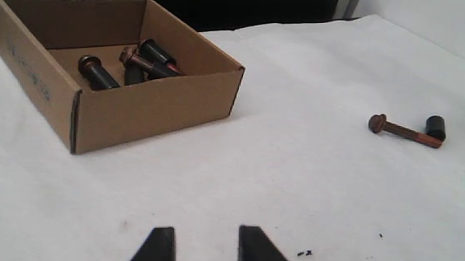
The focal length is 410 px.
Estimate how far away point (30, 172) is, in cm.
25.8
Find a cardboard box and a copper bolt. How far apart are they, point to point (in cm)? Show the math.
Cardboard box: at (44, 33), depth ≈ 37.2 cm
Copper bolt: at (378, 123), depth ≈ 40.1 cm
Difference in the image plane ≈ 32.5 cm
Depth difference = 40.1 - 37.2 = 2.9 cm
Distance = sqrt(difference in the image plane^2 + depth difference^2) = sqrt(32.5^2 + 2.9^2) = 32.6 cm
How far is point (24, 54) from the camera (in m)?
0.305
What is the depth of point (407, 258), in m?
0.275
